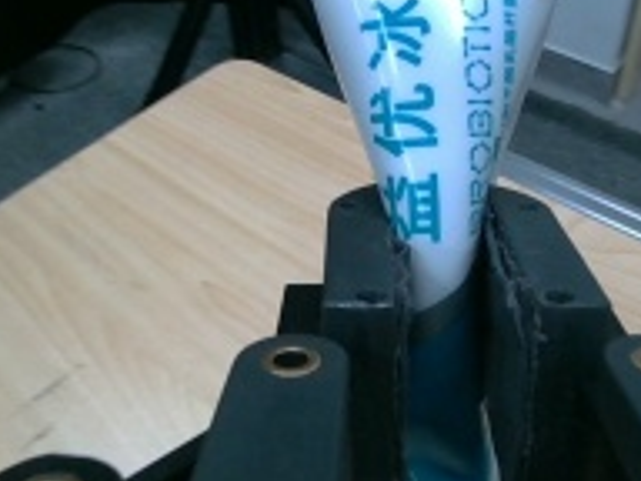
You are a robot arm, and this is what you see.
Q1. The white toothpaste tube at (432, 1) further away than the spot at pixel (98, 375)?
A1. No

